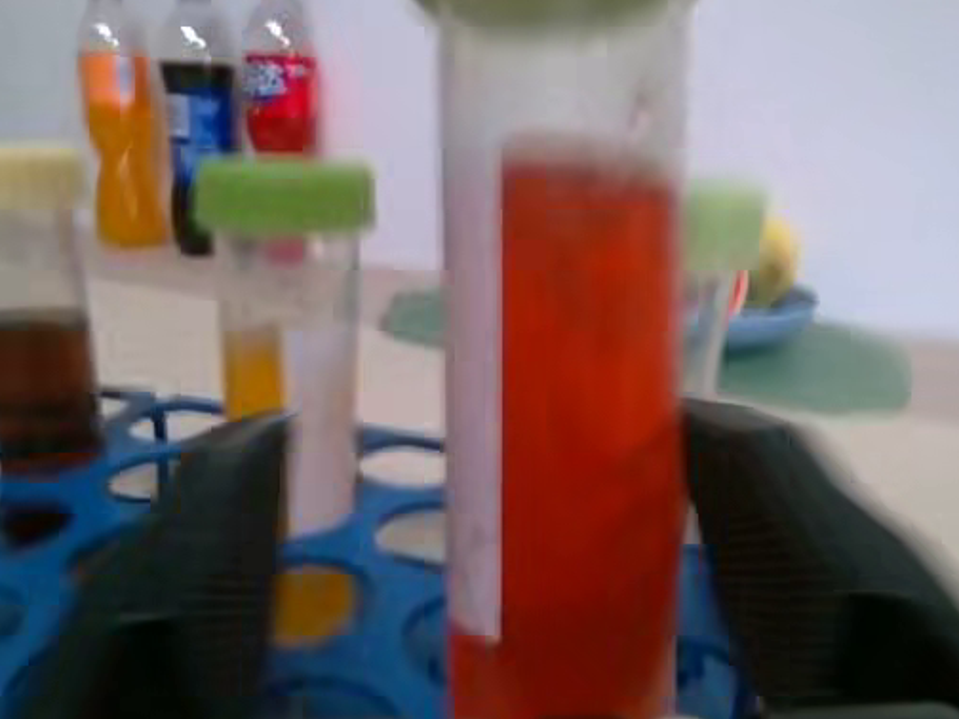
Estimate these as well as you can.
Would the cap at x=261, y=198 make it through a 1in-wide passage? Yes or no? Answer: Yes.
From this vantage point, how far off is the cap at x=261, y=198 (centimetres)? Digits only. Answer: 13.0
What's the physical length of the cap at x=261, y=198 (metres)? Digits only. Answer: 0.032
